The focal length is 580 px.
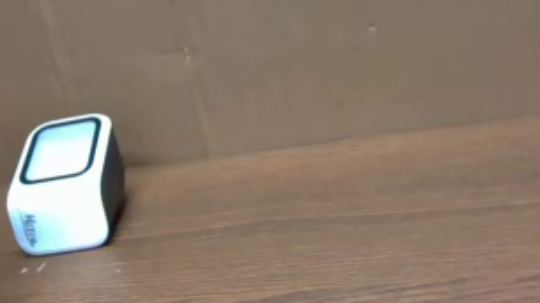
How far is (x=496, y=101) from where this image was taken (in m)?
0.596

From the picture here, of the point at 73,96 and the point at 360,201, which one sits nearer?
the point at 360,201

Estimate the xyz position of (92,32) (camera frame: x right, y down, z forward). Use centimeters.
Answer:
(-19.1, -12.7, 61.3)

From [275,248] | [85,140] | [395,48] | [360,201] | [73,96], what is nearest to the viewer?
[275,248]

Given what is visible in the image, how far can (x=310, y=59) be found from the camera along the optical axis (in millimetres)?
599

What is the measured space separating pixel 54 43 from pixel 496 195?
472mm

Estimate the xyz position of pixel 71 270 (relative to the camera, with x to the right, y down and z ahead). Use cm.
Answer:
(-17.1, 10.3, 48.3)

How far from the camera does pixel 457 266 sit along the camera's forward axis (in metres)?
0.399

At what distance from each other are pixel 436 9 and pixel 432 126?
0.394 feet

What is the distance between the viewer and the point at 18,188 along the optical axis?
0.503 meters

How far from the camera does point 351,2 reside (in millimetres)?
572

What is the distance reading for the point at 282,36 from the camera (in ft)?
1.946

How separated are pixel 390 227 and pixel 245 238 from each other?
0.119 metres

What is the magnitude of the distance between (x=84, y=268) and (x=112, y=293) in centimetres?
5.6

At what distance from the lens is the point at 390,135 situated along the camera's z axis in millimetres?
617

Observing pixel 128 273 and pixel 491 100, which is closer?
pixel 128 273

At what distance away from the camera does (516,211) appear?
448mm

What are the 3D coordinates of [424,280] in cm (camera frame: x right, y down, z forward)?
(10.4, 8.8, 39.3)

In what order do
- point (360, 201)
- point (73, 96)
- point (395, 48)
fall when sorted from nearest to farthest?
point (360, 201) < point (395, 48) < point (73, 96)

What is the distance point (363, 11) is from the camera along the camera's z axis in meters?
0.574

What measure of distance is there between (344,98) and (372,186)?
0.126 meters

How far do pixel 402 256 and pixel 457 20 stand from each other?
0.262 meters
